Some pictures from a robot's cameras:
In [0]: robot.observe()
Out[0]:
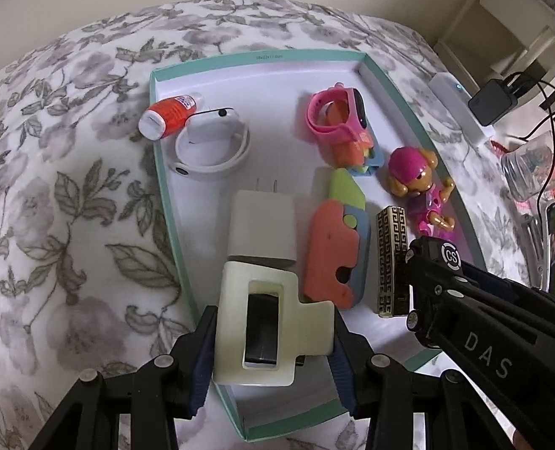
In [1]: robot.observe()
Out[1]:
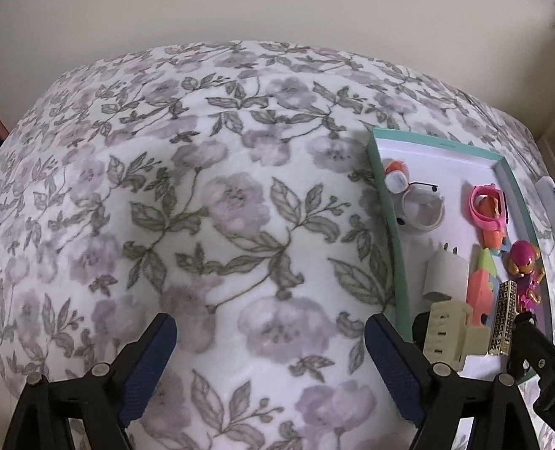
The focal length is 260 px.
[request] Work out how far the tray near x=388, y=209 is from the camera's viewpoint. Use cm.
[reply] 22.1 centimetres
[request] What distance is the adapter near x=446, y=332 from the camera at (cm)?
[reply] 13.5 centimetres
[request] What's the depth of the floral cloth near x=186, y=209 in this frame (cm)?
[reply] 24.2 centimetres
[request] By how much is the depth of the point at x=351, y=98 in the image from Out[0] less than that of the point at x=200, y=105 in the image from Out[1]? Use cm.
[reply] 14.1 centimetres
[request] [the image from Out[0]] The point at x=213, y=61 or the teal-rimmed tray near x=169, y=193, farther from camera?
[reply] the point at x=213, y=61
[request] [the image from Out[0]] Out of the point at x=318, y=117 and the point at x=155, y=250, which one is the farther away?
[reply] the point at x=318, y=117
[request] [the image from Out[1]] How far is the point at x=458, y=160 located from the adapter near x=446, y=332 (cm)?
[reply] 24.8 centimetres
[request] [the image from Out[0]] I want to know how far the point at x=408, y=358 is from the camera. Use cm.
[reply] 15.4 centimetres
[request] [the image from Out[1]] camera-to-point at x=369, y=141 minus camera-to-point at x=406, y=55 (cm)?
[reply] -10.8 centimetres
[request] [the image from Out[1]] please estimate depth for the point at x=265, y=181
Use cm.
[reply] 25.6 centimetres
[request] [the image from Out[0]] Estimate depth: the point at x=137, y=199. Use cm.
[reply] 17.1 centimetres
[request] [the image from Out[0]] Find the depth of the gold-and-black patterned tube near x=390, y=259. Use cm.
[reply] 16.3 centimetres
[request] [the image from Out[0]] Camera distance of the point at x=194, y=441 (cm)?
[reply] 12.1 centimetres
